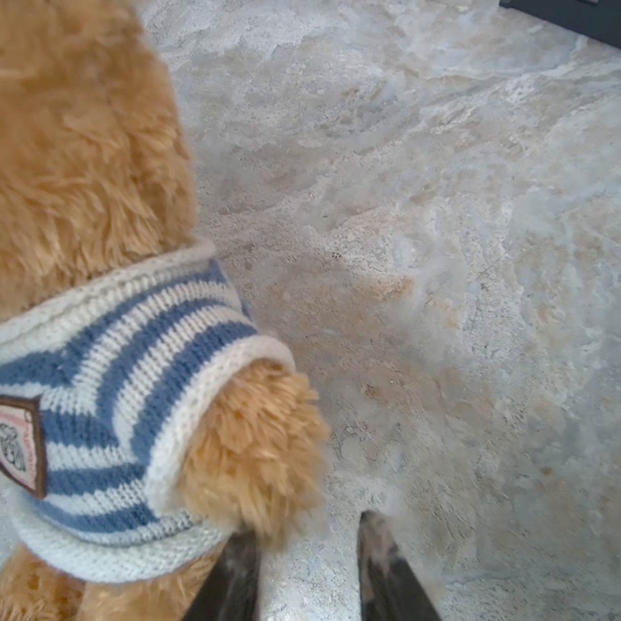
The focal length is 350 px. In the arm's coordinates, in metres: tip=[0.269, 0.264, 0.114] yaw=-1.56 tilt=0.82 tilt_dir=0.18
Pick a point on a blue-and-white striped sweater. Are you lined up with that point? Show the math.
Blue-and-white striped sweater: at (125, 376)
Going straight down, the gripper lands at: (331, 500)
Error right in the picture ≈ -0.040 m
Error up in the picture ≈ 0.036 m
Picture right, in the arm's axes = (cos(yaw), sin(yaw)) = (cos(-1.56), sin(-1.56)) = (0.011, -1.000)
Picture up, in the arm's axes = (-sin(yaw), cos(yaw)) = (1.000, 0.011)
Move = error right * picture right + error up * picture up = -0.040 * (0.011, -1.000) + 0.036 * (1.000, 0.011) = (0.036, 0.040) m
Goal = tip + move = (0.269, 0.264) + (0.036, 0.040) = (0.305, 0.304) m
Distance to move = sqrt(0.036^2 + 0.040^2) = 0.054 m
Lined up (within 0.02 m)? 0.054 >= 0.02, so no
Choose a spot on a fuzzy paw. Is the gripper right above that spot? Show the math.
Fuzzy paw: at (254, 446)
Going straight down, the gripper lands at: (331, 500)
Error right in the picture ≈ -0.009 m
Error up in the picture ≈ 0.021 m
Picture right, in the arm's axes = (cos(yaw), sin(yaw)) = (cos(-1.56), sin(-1.56)) = (0.011, -1.000)
Picture up, in the arm's axes = (-sin(yaw), cos(yaw)) = (1.000, 0.011)
Move = error right * picture right + error up * picture up = -0.009 * (0.011, -1.000) + 0.021 * (1.000, 0.011) = (0.021, 0.009) m
Goal = tip + move = (0.269, 0.264) + (0.021, 0.009) = (0.290, 0.273) m
Distance to move = sqrt(0.021^2 + 0.009^2) = 0.023 m
Lined up (within 0.02 m)? 0.023 >= 0.02, so no
